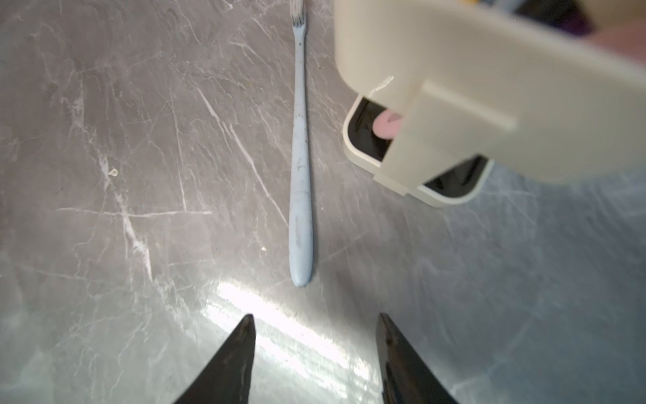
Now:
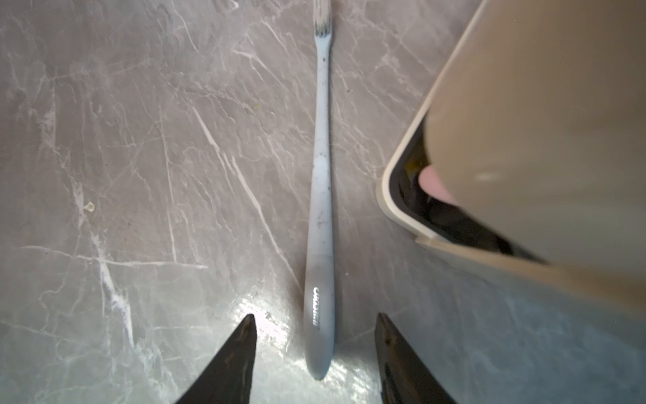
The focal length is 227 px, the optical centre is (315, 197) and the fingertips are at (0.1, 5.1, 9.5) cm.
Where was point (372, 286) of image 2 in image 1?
[342, 216]
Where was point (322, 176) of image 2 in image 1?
[300, 132]
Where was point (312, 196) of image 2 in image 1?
[293, 147]
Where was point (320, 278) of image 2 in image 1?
[300, 208]
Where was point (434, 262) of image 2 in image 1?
[388, 194]
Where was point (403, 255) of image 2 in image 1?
[365, 190]
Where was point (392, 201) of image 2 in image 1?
[352, 145]
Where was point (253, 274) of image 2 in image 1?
[249, 215]
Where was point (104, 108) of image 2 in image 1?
[124, 93]
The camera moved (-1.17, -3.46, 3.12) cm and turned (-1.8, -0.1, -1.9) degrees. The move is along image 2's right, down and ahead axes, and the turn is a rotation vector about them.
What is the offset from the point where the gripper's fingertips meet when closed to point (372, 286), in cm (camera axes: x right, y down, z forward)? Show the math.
In image 1: (342, 216)
Lens distortion: small
With the camera's turn undone = (342, 216) rotated by (1.8, 0.1, 1.9) degrees = (342, 210)
Shift in y = 210 - 286 = -76 px
Pixels from centre = 210 - 197 = 13 px
Depth = (focal length * move down - pixels from centre * move ahead) / shift = (227 * (-3.46) - 13 * 3.12) / (-76) = (-785.42 - 40.56) / (-76) = -825.98 / (-76) = 10.9 cm
Right of the camera: about 2.7 cm
Down from the camera: about 4.0 cm
Offset = (right, down, depth) - fingertips = (2.7, 4.0, 10.9) - (0.1, 5.1, 9.5) = (2.6, -1.1, 1.4) cm
Between the fingers? no
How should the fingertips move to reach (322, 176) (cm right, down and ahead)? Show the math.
In image 1: (300, 132)
Lens distortion: small, but non-square pixels can throw off triangulation
Depth by eye: about 11.7 cm
Right of the camera = (x - centre x) * depth / focal length = (322 - 315) * 11.7 / 227 = 0.4 cm
Down from the camera = (y - centre y) * depth / focal length = (176 - 197) * 11.7 / 227 = -1.1 cm
Offset = (right, down, depth) - fingertips = (0.4, -1.1, 11.7) - (0.1, 5.1, 9.5) = (0.3, -6.2, 2.2) cm
Between the fingers? no
